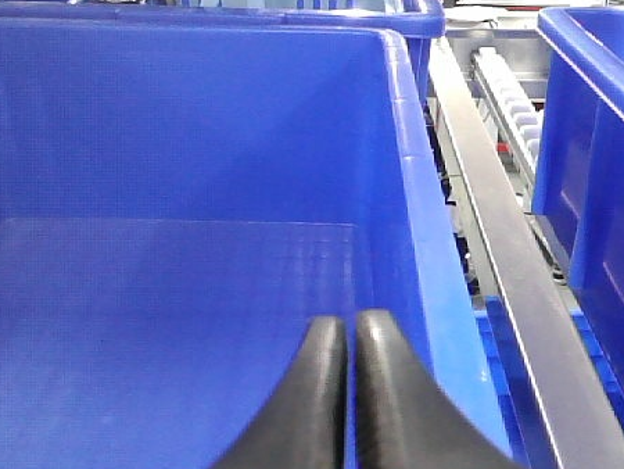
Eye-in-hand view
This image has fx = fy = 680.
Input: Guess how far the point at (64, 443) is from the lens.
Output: 35.9 cm
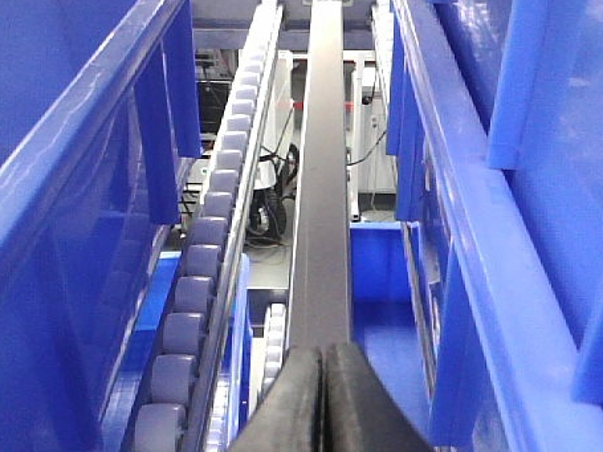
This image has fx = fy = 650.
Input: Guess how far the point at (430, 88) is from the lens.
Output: 28.5 cm
